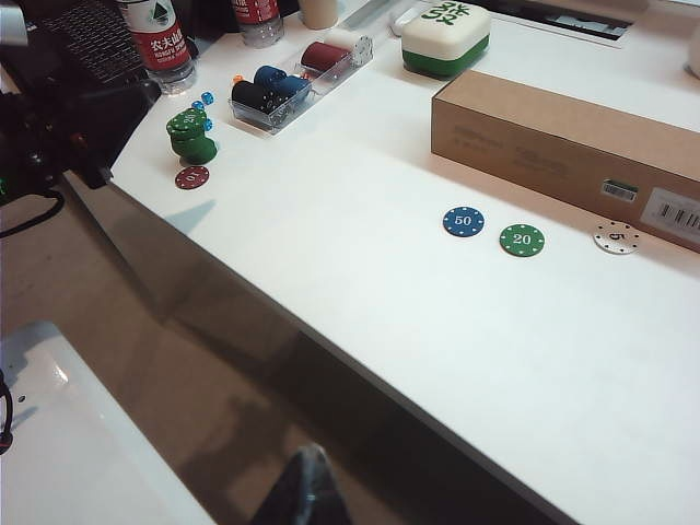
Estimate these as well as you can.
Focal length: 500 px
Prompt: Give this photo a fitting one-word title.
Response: Chips

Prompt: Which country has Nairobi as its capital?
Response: Kenya

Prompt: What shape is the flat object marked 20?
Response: Round, like a disc

Prompt: How far away from the viewer does the blue chip at (463, 220) sit? In cm, please. Answer in JSON.
Response: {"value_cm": 47.7}

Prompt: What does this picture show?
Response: A white table with poker chips, a long cardboard box, bottles and a clear tray, seen from above at an angle.

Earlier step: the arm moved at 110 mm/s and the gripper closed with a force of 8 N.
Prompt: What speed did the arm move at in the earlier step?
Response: 110 mm/s

